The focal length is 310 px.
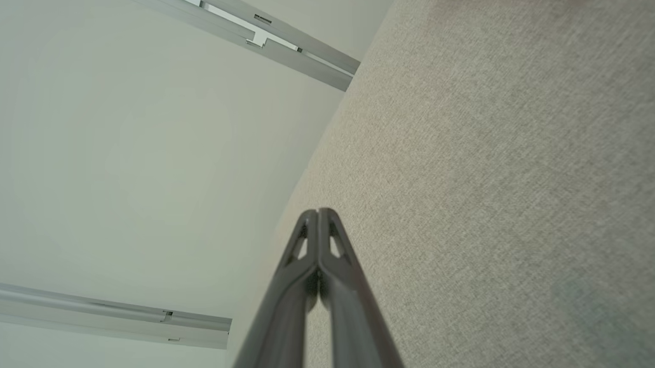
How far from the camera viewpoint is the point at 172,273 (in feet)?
3.258

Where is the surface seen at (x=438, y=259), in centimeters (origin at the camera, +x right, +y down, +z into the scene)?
(6.6, 4.5, 19.0)

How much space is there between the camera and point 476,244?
0.563 feet

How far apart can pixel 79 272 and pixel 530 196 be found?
47.35 inches

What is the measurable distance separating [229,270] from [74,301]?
547 millimetres

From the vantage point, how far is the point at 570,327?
0.127 m

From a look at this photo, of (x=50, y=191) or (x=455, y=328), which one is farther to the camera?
(x=50, y=191)

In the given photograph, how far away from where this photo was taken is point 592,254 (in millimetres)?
127

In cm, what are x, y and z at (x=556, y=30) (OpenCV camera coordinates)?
(11.6, -7.8, 16.5)

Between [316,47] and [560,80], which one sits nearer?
[560,80]

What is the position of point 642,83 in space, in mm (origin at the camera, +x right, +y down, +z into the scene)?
(124, -40, 126)

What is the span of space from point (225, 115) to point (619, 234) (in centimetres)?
72.7

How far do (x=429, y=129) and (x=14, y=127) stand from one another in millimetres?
904

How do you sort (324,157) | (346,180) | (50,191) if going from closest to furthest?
(346,180) → (324,157) → (50,191)

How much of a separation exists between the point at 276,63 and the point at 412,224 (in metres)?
0.580

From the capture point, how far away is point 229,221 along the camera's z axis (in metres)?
0.910

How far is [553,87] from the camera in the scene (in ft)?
0.519

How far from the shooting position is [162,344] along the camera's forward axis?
3.222ft

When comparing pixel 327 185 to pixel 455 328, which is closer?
pixel 455 328

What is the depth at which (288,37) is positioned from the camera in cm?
66.2

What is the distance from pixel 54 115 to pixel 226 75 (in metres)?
0.403

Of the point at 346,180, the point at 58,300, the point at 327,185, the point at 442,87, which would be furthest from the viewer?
the point at 58,300

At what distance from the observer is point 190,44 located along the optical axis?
634mm
